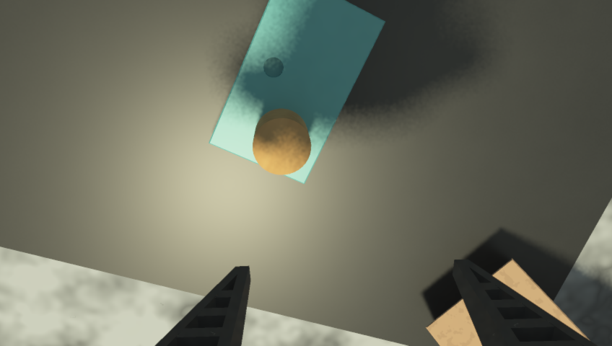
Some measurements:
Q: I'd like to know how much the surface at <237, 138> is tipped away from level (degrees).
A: Approx. 0 deg
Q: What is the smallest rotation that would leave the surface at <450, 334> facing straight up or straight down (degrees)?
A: Approx. 42 deg
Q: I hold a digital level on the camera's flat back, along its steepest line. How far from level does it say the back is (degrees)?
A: Approx. 19 deg
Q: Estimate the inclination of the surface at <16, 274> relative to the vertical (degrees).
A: Approx. 90 deg
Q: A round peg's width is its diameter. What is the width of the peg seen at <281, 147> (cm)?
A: Approx. 2 cm
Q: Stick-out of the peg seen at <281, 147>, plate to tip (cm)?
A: Approx. 2 cm
